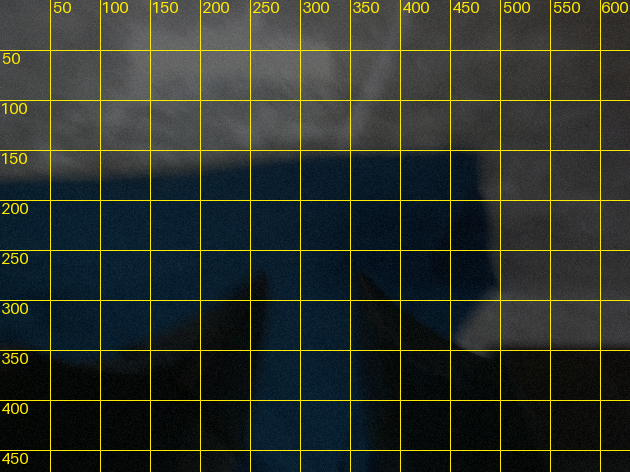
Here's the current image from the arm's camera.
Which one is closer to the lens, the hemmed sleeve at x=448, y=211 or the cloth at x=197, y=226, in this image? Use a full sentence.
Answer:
Comparing how far the hemmed sleeve at x=448, y=211 and the cloth at x=197, y=226 are from the camera, the nearer is the hemmed sleeve.
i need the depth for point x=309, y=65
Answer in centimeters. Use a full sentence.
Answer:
From where the picture was taken, point x=309, y=65 is about 16.6cm away.
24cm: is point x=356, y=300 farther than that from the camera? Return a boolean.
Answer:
False
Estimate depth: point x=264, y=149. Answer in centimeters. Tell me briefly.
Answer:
Looking through the camera, point x=264, y=149 is about 18.2cm away.
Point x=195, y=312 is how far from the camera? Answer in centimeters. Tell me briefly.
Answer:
Along the camera's viewing axis, point x=195, y=312 is 22.2cm out.
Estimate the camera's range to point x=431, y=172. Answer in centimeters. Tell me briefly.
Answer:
In this image, the depth of point x=431, y=172 is roughly 17.0cm.
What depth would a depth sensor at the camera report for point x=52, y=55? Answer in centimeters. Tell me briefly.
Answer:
The camera is separated from point x=52, y=55 by 18.8cm.
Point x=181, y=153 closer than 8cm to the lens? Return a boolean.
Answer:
False
